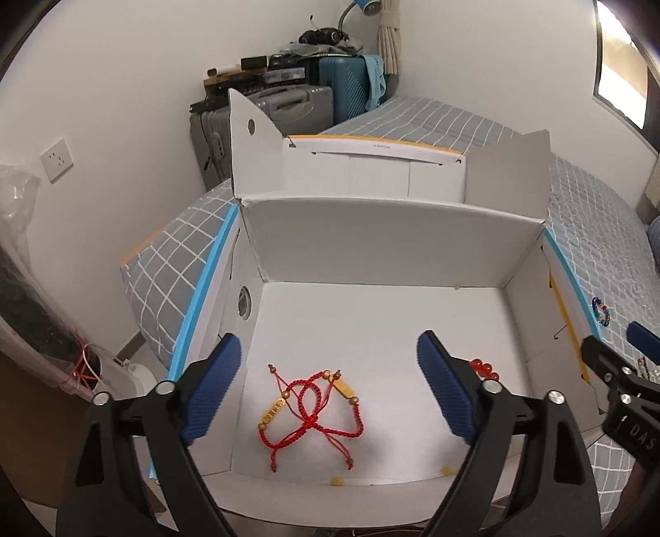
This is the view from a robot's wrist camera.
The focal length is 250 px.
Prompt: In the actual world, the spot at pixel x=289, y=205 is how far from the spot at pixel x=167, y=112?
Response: Straight-line distance, the spot at pixel x=289, y=205 to the spot at pixel x=167, y=112: 69 cm.

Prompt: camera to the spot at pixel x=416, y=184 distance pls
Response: The distance from the camera to the spot at pixel x=416, y=184 is 42 cm.

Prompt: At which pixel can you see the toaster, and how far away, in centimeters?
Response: This photo doesn't show any toaster.

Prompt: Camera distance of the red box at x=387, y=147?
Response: This image doesn't seem to have a red box in it.

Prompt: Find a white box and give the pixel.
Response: x=371, y=244

